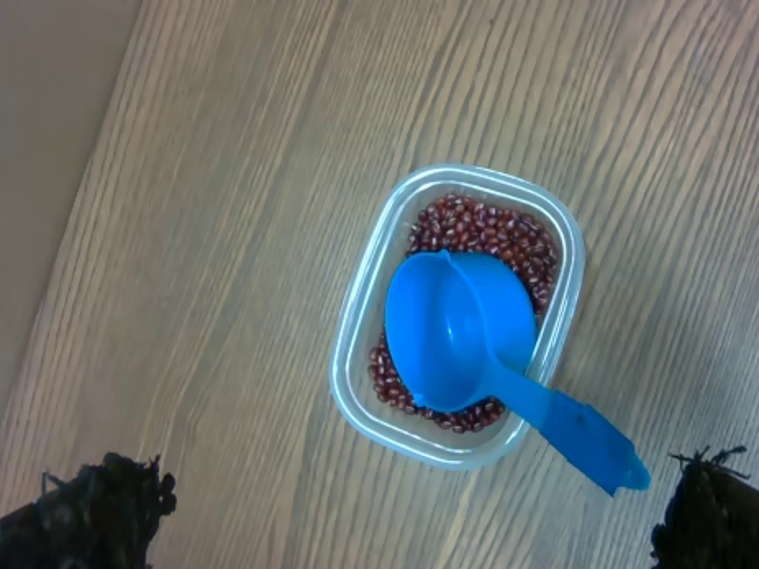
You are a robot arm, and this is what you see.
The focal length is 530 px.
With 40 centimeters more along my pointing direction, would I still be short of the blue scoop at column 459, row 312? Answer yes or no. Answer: No.
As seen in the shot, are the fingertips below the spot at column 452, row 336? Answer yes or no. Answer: Yes.
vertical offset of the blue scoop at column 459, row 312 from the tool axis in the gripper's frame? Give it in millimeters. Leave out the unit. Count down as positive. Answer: 65
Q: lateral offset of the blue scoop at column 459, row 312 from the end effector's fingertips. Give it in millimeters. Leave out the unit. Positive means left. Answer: -21
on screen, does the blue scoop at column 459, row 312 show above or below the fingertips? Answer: Above.
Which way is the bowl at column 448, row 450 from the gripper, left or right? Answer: right
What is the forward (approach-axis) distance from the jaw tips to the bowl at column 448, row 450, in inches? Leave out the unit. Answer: 6.4
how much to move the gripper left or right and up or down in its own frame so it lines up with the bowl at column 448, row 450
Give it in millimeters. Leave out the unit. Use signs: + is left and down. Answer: (-15, 133)
